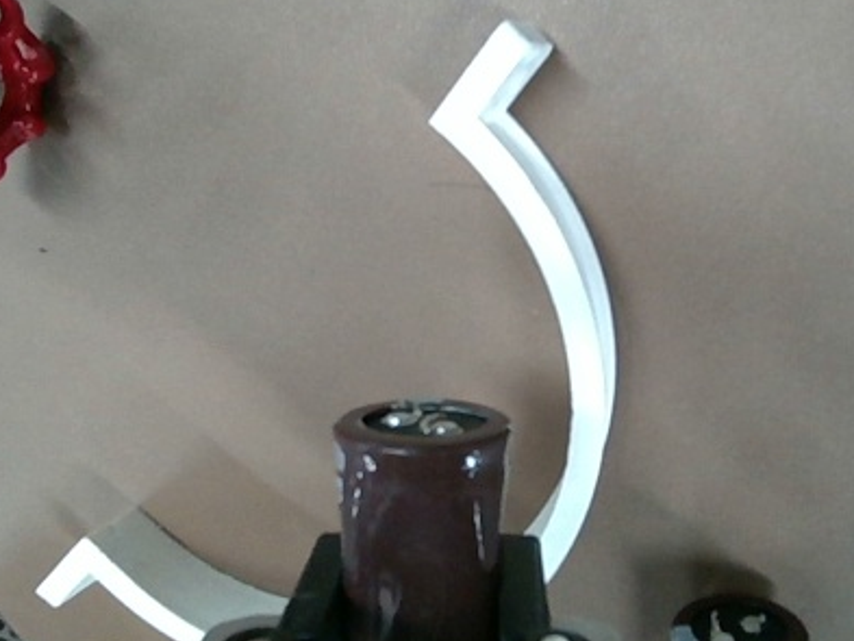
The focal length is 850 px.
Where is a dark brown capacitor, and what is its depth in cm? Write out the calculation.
Position in the image: (420, 463)
Edge pixels: (350, 601), (494, 601)
Apparent span = 494 − 350 = 144 px
Physical span ≈ 2.4 cm
Distance from the camera = focal length × physical span / apparent span = 850 × 2.4 / 144 = 14.2 cm
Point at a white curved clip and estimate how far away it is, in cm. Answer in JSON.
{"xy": [474, 120], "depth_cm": 17.0}
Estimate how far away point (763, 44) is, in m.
0.18
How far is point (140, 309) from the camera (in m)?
0.23
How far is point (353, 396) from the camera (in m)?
0.22
